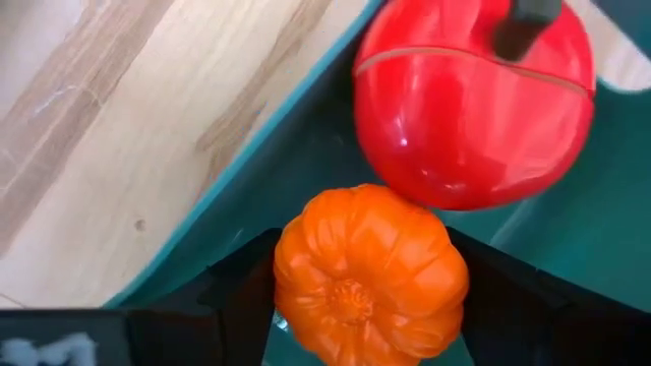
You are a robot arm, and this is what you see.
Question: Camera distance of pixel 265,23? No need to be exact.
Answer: 6 inches

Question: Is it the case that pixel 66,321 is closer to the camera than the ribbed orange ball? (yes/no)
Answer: Yes

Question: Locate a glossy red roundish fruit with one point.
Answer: 473,102

